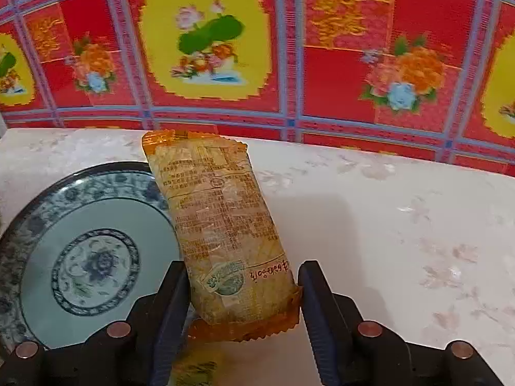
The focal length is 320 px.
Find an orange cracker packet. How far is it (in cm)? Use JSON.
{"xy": [244, 291], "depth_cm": 10.5}
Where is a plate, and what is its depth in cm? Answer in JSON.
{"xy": [92, 245], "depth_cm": 20.1}
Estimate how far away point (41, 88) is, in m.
0.320
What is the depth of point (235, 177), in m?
0.140
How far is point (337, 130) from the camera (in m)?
0.269
